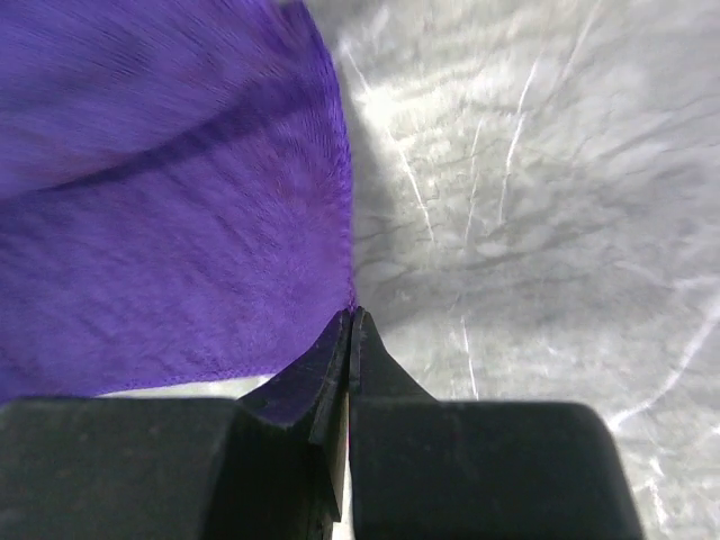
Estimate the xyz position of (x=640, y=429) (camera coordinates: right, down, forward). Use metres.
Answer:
(0.109, 0.064, 0.175)

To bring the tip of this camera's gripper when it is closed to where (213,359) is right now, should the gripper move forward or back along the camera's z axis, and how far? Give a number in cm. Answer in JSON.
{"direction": "forward", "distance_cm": 4.3}

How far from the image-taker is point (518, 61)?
129 mm

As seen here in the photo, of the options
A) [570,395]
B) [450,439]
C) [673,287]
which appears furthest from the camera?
[570,395]

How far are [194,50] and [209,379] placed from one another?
13.4cm

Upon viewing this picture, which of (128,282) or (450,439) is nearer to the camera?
(450,439)

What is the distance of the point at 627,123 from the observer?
132mm

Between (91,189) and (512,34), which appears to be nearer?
(512,34)

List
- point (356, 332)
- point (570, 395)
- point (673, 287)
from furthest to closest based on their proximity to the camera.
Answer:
point (570, 395)
point (673, 287)
point (356, 332)

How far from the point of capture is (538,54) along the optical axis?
128mm

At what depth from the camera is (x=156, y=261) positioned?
0.583 feet

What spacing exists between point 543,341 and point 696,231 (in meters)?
0.061

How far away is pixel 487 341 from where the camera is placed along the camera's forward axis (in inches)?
6.63

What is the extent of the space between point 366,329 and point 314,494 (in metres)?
0.065

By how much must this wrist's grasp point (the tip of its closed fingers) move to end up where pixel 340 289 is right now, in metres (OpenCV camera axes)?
(-0.005, -0.010, 0.018)

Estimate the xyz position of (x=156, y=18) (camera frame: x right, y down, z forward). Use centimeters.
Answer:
(-6.6, -7.8, 13.7)

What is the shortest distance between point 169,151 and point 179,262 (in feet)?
0.145

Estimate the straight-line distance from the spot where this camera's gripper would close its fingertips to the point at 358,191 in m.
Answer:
0.045

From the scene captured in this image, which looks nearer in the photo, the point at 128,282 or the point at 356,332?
the point at 356,332

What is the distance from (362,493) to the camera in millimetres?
30

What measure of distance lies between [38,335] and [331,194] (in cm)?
15.4

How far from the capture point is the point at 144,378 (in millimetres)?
202

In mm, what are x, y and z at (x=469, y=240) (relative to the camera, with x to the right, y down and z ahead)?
(35, -10, 153)

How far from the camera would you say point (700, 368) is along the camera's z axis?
0.161 meters

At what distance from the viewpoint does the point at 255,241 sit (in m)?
0.167

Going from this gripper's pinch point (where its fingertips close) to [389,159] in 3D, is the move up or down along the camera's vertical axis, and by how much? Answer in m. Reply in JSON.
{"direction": "up", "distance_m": 0.054}

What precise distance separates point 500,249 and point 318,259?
65 mm
